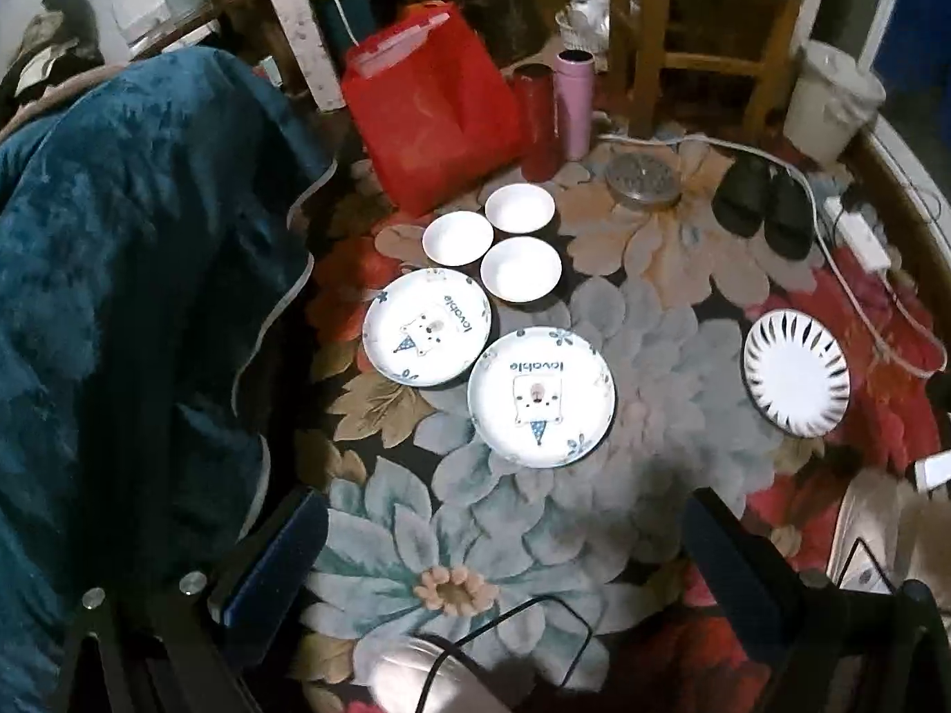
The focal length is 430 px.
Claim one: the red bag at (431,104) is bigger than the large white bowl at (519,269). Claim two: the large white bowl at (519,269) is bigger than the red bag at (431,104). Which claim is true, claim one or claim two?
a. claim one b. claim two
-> a
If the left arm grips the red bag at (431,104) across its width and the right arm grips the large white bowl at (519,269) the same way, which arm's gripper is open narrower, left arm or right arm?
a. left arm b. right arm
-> b
